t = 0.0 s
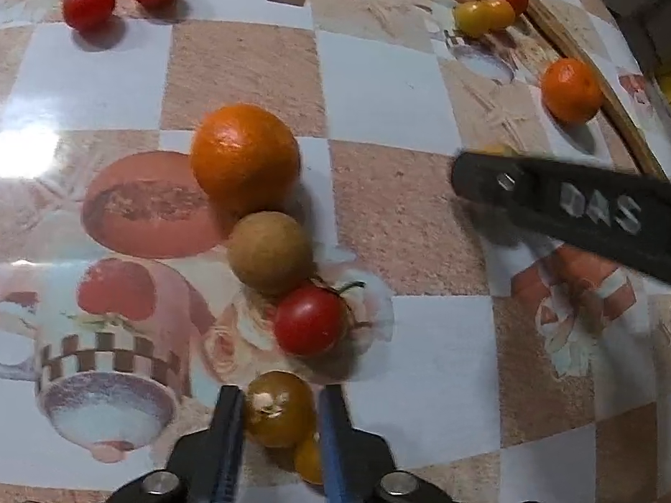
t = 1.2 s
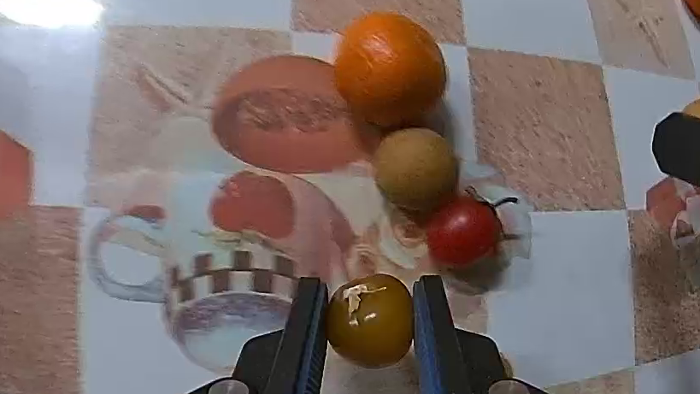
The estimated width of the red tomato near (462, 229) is 2.4 centimetres.
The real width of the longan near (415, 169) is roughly 2.4 centimetres.
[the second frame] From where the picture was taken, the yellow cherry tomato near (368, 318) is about 11.6 centimetres away.
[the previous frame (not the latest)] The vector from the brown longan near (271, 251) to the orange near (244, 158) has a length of 2.8 centimetres.
